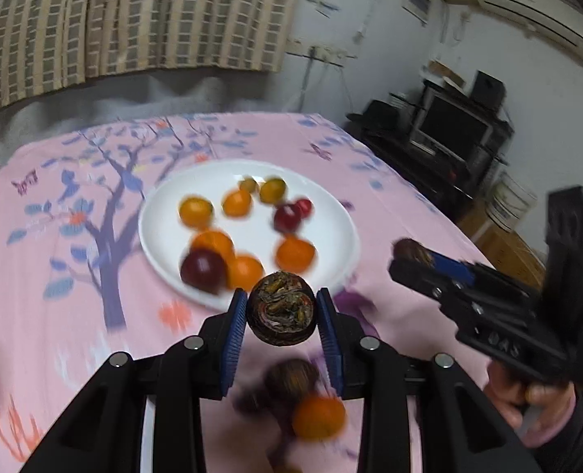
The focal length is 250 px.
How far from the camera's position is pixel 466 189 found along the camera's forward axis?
2.797 feet

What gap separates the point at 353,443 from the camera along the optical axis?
15.1 centimetres

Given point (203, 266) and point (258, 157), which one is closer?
point (203, 266)

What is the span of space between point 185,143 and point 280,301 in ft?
1.373

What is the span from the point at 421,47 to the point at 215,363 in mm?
1811

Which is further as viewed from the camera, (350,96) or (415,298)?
(350,96)

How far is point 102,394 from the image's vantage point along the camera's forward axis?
45 millimetres

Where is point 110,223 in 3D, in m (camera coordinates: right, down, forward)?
(-0.219, -0.015, 0.248)

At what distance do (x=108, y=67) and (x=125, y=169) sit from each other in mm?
619

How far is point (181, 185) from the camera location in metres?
0.301

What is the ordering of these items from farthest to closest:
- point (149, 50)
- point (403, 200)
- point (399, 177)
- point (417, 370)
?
point (149, 50) > point (399, 177) > point (403, 200) > point (417, 370)

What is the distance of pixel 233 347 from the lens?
8.2cm

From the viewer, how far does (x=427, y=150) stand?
1.084 metres

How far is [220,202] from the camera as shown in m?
0.320

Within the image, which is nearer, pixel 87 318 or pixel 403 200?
pixel 87 318

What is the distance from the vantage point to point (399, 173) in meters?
1.077

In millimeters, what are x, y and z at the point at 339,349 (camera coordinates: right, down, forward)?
(16, 37, 76)

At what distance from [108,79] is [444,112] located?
1663mm

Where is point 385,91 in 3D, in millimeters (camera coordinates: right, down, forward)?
(561, -851, 1234)

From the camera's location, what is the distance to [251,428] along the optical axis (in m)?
0.148

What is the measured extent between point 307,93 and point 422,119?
75.8 cm

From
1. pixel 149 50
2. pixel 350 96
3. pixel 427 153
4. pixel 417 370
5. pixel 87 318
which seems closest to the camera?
pixel 417 370

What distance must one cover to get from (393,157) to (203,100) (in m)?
0.893
